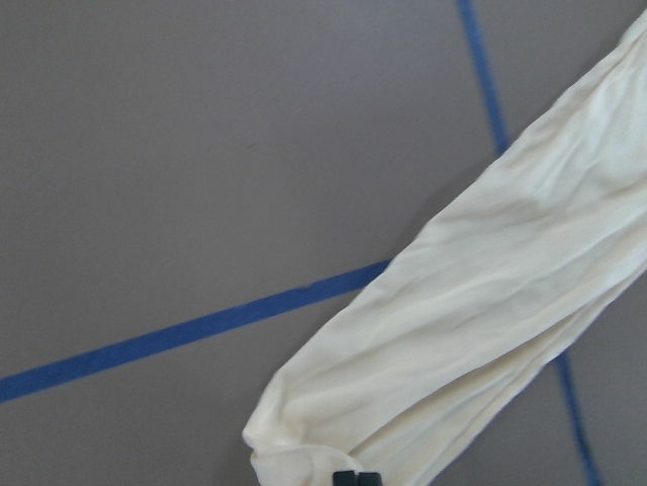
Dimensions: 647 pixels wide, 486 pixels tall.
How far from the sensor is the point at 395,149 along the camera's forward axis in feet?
0.839

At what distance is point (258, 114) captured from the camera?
0.239 metres

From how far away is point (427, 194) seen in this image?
10.13 inches

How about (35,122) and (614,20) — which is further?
(614,20)

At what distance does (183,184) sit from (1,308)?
9.4 centimetres

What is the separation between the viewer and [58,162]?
213 millimetres

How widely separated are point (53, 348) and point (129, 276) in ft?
0.143

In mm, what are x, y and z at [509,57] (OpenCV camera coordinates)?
(111, -113, 281)

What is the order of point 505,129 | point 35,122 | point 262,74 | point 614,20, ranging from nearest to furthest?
point 35,122
point 262,74
point 505,129
point 614,20

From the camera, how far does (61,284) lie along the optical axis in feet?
0.682

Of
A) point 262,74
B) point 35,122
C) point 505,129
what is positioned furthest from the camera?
point 505,129

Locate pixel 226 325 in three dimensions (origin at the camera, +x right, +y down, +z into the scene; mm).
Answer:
(-46, 38, 224)

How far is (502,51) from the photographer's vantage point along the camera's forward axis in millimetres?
281

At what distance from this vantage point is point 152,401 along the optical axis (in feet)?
0.694

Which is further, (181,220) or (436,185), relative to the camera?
(436,185)

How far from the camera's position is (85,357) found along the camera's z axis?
0.679ft

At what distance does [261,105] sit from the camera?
0.787 feet

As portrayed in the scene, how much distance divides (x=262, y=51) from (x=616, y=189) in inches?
8.74

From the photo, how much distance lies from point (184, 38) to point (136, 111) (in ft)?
0.147

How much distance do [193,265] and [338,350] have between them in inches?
3.17

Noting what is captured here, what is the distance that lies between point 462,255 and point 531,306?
0.046 metres

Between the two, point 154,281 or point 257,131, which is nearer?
point 154,281

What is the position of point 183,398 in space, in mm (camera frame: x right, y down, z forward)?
(-64, 70, 215)
